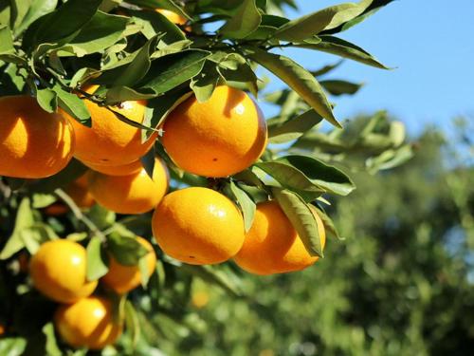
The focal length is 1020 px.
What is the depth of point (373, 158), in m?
0.940
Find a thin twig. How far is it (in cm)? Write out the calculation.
Position in the image: (80, 214)
Edges: (56, 189), (105, 240)
Size in the image = sqrt((105 - 56)^2 + (240 - 189)^2) = 71 px
True size ≈ 6.3 cm
Depth = focal length * true size / size in the image = 1020 * 6.3 / 71 = 90.5 cm
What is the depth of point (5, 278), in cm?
97.5
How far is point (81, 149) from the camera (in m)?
0.641
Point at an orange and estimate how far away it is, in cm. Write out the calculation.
Position in the image: (215, 134)
Edges: (163, 144), (265, 123)
Size in the image = sqrt((265 - 163)^2 + (144 - 123)^2) = 104 px
True size ≈ 6.5 cm
Depth = focal length * true size / size in the image = 1020 * 6.5 / 104 = 63.8 cm
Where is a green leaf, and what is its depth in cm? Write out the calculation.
Position in the image: (297, 81)
Edges: (252, 47), (340, 125)
Size in the image = sqrt((340 - 252)^2 + (125 - 47)^2) = 118 px
True size ≈ 7.4 cm
Depth = focal length * true size / size in the image = 1020 * 7.4 / 118 = 64.0 cm
